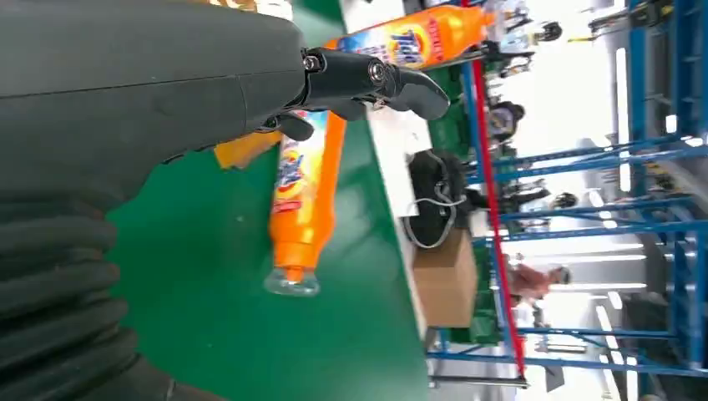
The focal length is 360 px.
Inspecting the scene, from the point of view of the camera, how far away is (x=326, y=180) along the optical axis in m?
0.456

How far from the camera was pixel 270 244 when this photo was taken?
0.468 meters

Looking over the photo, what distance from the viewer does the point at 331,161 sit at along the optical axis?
18.32 inches

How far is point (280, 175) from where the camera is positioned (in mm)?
453
